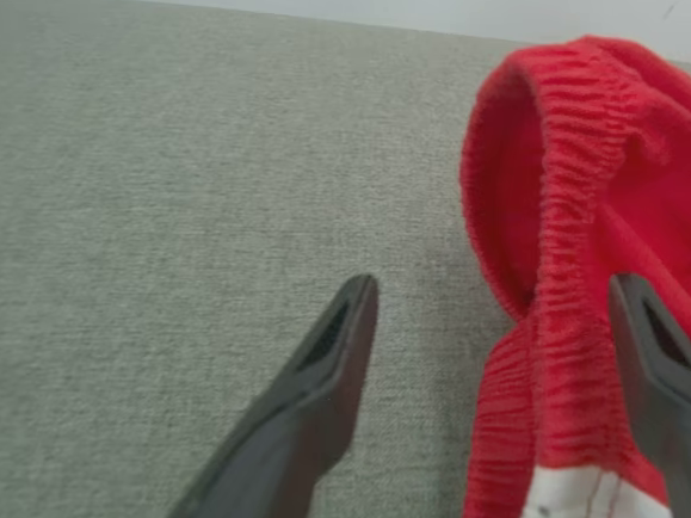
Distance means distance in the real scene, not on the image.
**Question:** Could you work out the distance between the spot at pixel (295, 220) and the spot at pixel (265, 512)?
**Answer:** That's roughly 0.132 meters.

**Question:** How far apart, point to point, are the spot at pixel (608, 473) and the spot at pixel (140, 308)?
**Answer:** Roughly 0.128 meters.

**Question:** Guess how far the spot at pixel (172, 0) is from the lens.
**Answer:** 0.509 meters from the camera.

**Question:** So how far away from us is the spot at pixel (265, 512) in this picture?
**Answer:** Roughly 0.069 meters.

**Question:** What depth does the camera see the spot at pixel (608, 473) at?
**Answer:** I'd estimate 0.087 meters.

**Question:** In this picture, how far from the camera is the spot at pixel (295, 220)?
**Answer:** Somewhere near 0.195 meters.

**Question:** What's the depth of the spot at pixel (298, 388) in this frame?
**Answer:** 0.083 meters.

